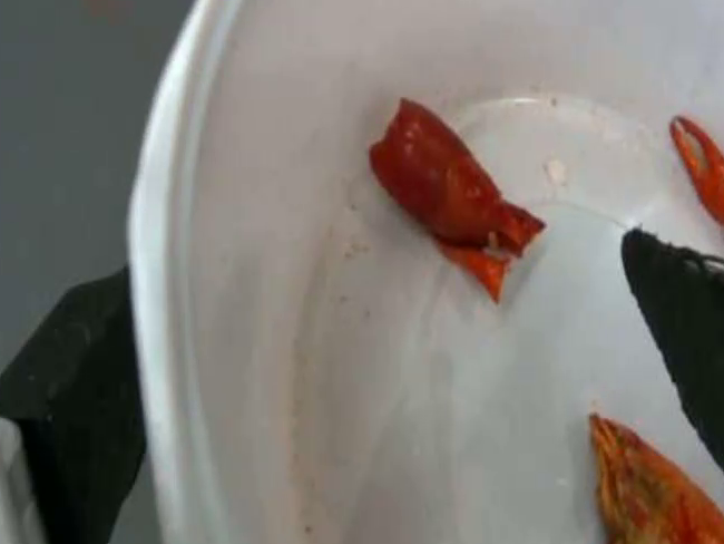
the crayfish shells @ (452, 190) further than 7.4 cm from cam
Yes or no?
Yes.

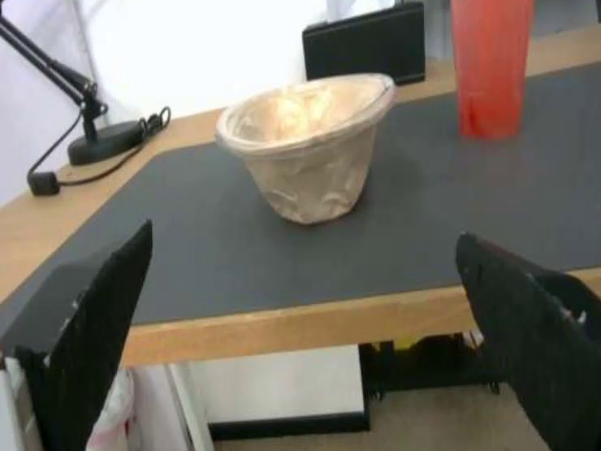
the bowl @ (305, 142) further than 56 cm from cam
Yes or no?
No.

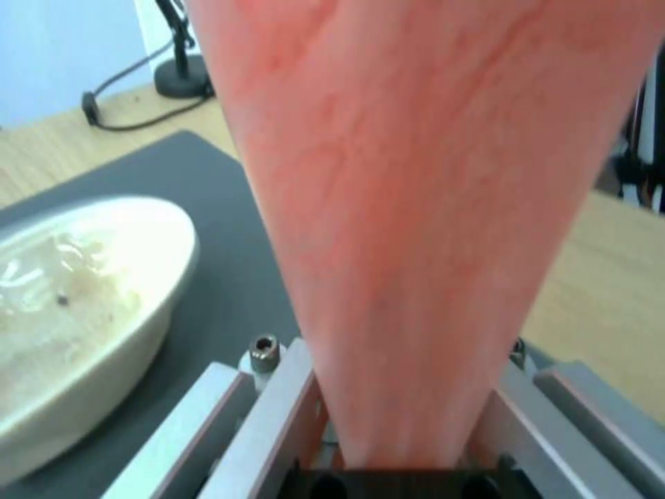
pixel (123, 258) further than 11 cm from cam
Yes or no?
Yes.

